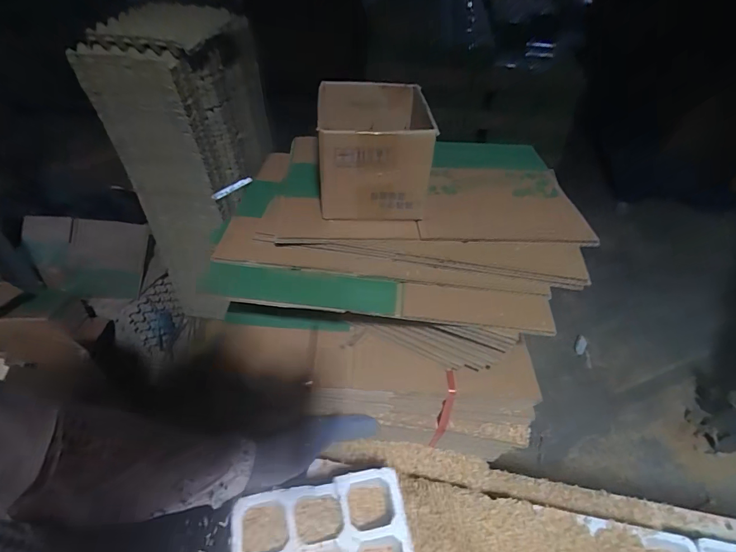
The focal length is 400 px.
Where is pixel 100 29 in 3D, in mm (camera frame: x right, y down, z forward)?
(-697, -643, 1040)

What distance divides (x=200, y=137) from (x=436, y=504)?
1.14 metres

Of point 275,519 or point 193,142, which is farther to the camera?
point 193,142

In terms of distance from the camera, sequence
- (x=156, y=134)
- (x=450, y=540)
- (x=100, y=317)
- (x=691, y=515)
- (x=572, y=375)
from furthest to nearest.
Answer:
(x=572, y=375)
(x=100, y=317)
(x=156, y=134)
(x=691, y=515)
(x=450, y=540)

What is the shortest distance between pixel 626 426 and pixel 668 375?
0.981 feet

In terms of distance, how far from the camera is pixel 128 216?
1.46 metres

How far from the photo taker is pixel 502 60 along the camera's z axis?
1661 mm

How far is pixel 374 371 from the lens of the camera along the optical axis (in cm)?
51.9

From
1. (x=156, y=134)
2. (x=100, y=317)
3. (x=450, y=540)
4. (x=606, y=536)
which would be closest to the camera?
(x=450, y=540)

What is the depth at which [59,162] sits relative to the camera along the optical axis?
5.152 feet

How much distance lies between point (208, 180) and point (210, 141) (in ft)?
0.42

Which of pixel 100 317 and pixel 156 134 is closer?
pixel 156 134

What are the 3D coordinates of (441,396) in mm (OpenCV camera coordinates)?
(94, 155, 513)

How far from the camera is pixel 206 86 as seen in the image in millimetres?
1214

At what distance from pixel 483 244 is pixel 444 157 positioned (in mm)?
230

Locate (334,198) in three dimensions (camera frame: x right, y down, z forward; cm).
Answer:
(-4.2, -9.8, 50.4)

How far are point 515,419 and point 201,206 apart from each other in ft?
3.76

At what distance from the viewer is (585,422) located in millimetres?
1452

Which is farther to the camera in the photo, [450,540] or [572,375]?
[572,375]

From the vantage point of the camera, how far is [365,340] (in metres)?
0.54

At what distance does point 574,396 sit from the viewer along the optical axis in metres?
1.53

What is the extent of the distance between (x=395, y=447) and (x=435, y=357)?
0.517 ft

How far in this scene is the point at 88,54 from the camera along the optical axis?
1036 mm
